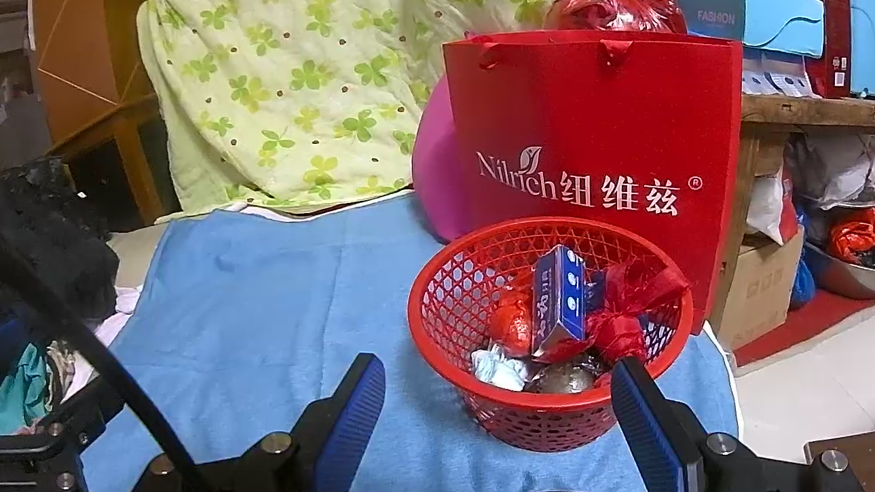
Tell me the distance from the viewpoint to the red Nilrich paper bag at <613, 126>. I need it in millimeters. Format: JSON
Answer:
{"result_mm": 361}
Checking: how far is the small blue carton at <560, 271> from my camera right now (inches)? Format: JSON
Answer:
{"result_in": 13.5}
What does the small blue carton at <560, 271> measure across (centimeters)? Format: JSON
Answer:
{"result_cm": 4.5}
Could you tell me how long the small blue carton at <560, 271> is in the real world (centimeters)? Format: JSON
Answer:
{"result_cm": 8.4}
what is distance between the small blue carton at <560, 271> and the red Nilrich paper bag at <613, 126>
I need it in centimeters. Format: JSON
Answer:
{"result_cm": 14.3}
